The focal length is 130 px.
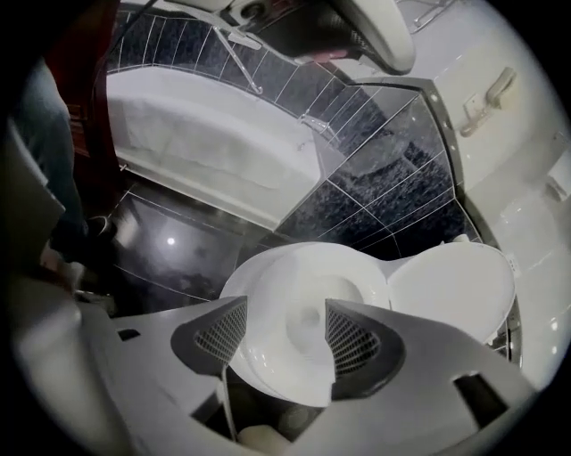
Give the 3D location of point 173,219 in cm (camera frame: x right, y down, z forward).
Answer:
(-49.1, -4.8, 48.6)

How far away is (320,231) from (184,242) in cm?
65.8

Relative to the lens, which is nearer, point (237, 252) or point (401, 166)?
point (401, 166)

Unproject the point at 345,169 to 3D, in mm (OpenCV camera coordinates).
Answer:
(201, -207, 411)

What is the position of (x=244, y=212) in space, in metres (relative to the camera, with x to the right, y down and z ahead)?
(-0.206, -0.091, 0.651)

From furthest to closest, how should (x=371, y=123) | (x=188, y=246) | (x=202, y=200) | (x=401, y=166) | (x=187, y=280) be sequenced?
(x=202, y=200) → (x=188, y=246) → (x=187, y=280) → (x=401, y=166) → (x=371, y=123)

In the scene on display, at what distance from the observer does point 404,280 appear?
1.147 feet

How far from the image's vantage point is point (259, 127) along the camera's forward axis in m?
0.443

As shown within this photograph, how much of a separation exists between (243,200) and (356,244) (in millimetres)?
723

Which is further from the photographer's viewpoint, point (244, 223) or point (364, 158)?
point (244, 223)

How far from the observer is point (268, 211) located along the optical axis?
2.141 ft

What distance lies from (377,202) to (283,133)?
597 millimetres

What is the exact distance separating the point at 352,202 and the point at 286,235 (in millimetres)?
398

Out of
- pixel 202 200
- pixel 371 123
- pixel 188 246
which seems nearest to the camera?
pixel 371 123

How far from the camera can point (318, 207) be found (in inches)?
22.65

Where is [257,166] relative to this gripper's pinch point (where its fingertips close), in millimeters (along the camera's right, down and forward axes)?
(-99, -286, 353)

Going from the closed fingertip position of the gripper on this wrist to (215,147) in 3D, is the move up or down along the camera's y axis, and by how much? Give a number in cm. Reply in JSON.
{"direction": "up", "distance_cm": 34.4}

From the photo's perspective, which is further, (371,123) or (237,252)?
(237,252)

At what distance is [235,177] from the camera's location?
500 mm

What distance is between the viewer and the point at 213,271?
0.507 m

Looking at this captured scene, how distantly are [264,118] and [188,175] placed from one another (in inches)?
20.66

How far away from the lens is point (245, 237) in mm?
648

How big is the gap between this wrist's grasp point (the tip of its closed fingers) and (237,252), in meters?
0.537

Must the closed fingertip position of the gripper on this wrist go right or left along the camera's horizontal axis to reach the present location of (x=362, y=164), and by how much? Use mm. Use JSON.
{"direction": "right", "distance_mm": 260}

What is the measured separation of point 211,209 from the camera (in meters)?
0.607

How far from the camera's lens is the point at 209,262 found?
51.0 centimetres

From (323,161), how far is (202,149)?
0.479m
